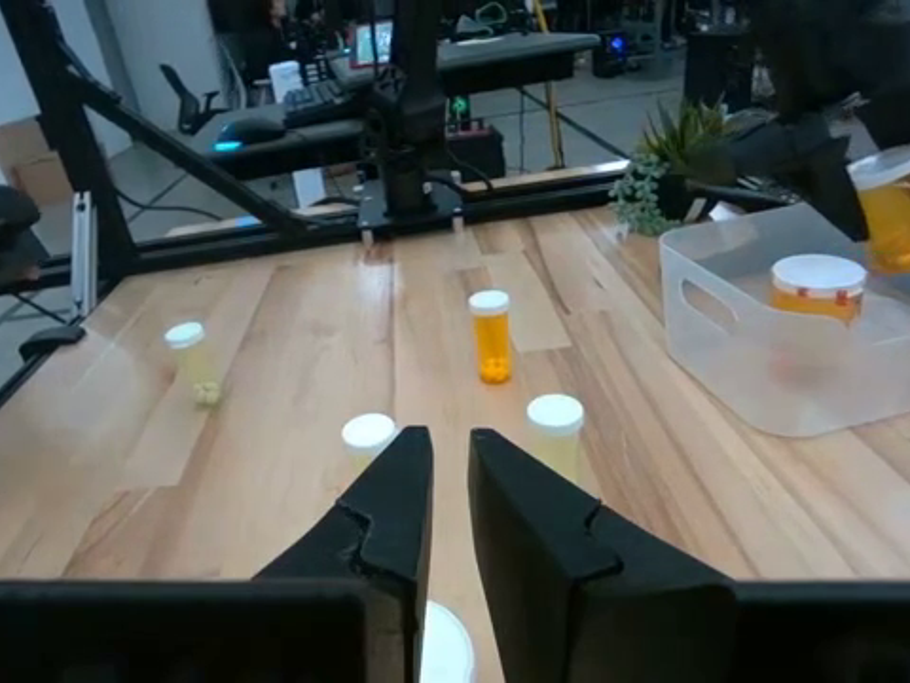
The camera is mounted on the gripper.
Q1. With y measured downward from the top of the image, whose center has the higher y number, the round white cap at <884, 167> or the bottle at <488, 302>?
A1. The bottle.

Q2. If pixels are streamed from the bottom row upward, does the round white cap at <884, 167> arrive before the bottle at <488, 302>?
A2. No.

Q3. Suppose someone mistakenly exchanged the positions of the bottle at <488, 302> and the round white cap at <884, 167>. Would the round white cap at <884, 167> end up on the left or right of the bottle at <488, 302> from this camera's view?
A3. Left.

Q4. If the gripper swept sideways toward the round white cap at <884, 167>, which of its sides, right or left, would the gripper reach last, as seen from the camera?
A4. Right.

